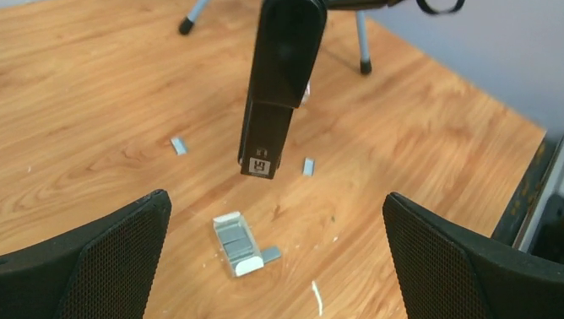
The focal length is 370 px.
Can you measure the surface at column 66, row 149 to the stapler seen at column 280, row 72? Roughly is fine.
Roughly 34 cm in a straight line.

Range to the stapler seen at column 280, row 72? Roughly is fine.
That's 17 cm.

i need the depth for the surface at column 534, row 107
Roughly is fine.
Roughly 69 cm from the viewpoint.

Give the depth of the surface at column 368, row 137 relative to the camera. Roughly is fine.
I'd say 53 cm.

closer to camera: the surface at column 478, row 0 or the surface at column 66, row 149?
The surface at column 66, row 149 is closer.

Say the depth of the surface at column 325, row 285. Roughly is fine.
The surface at column 325, row 285 sits about 38 cm away.

